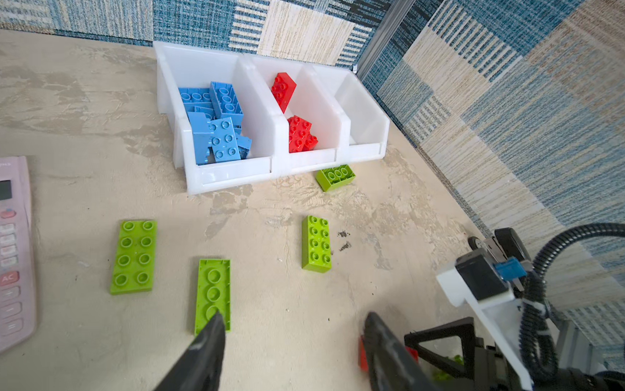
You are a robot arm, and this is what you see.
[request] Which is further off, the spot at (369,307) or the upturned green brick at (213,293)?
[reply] the spot at (369,307)
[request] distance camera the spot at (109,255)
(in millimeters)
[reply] about 216 millimeters
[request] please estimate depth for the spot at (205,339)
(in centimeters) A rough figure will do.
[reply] about 8 centimeters
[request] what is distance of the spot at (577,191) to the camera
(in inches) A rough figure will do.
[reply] about 19 inches
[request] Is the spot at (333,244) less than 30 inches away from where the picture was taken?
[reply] yep
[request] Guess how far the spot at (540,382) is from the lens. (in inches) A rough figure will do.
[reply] about 8 inches
